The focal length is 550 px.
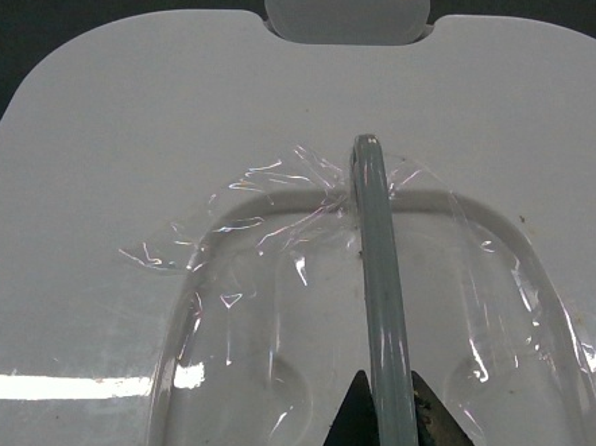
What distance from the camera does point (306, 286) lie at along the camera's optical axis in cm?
13.6

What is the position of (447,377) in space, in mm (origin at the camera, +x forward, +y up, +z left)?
(121, -36, -34)

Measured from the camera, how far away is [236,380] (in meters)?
0.122

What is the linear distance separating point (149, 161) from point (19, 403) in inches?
2.96

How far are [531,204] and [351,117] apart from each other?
6.1cm

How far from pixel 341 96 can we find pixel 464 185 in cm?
5.1

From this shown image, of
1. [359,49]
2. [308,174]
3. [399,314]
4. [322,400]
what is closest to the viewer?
[399,314]

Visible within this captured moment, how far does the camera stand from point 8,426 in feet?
0.374

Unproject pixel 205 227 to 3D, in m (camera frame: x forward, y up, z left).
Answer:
(0.148, -0.001, 0.025)

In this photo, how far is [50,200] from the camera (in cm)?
15.5

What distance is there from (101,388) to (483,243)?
3.99 inches

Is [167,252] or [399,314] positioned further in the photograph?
[167,252]

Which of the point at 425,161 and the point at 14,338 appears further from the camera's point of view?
the point at 425,161

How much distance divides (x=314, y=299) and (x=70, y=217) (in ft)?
0.231

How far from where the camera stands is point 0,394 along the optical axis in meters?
0.119

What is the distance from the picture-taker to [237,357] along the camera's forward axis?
0.410 feet

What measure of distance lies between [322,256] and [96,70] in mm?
107

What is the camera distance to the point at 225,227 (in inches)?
5.84

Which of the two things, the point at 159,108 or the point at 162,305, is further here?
the point at 159,108

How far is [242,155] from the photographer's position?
0.164 m

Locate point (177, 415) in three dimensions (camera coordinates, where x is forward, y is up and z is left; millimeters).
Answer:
(117, -42, 26)

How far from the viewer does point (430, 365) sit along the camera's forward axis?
0.403ft

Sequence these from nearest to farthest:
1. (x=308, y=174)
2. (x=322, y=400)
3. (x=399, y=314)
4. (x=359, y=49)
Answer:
(x=399, y=314)
(x=322, y=400)
(x=308, y=174)
(x=359, y=49)
